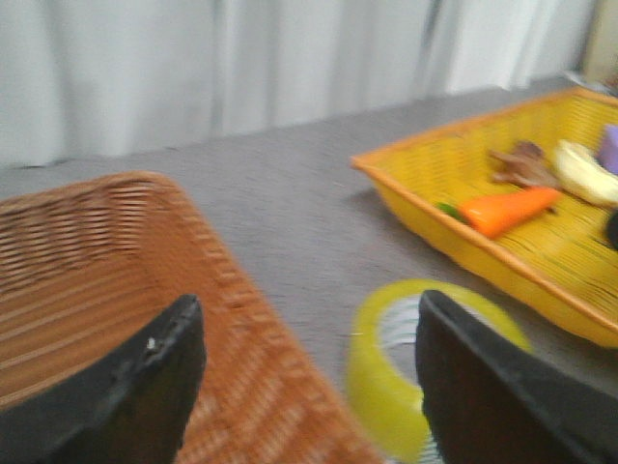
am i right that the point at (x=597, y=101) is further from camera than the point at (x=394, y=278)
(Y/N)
Y
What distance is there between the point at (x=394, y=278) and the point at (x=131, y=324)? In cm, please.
They're about 21.4 cm apart.
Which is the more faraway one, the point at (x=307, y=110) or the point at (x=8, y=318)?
Probably the point at (x=307, y=110).
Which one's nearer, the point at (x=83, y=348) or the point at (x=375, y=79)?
The closer one is the point at (x=83, y=348).
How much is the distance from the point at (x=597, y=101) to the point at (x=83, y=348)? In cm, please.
The distance is about 64.3 cm.
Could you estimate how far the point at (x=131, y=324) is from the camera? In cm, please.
Looks like 33.3 cm.
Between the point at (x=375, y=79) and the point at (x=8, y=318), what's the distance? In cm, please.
About 56.2 cm apart.
